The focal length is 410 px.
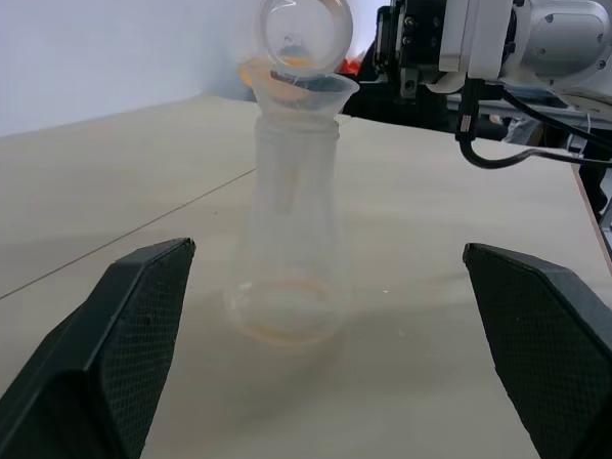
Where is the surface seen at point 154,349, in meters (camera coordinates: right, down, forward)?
(-0.029, 0.023, 0.075)

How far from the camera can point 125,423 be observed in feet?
0.210

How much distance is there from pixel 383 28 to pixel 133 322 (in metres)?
0.232

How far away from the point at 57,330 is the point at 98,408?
0.014 m

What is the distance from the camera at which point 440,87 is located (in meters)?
0.247

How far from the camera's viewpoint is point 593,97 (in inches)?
10.35

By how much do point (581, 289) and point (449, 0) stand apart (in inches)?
7.51

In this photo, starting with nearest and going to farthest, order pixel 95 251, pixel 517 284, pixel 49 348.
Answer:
pixel 49 348 < pixel 517 284 < pixel 95 251

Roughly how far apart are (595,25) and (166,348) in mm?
292

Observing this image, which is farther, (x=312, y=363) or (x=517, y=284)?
(x=312, y=363)

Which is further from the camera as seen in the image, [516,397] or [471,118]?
[471,118]

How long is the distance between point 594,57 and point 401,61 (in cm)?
12.3

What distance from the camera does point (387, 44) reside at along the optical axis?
9.38 inches

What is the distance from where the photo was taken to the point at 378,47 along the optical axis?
0.249 meters

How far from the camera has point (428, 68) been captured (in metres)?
0.228

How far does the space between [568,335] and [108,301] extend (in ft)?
0.247

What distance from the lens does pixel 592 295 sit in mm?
69

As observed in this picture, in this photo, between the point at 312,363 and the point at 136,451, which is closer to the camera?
the point at 136,451

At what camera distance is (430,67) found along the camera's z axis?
8.95 inches

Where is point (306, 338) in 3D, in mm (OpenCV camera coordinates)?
(0, 67, 247)

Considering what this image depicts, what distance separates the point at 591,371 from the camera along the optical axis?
0.199ft

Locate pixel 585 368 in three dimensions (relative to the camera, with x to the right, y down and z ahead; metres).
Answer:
(0.043, 0.021, 0.062)

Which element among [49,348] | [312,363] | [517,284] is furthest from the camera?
[312,363]
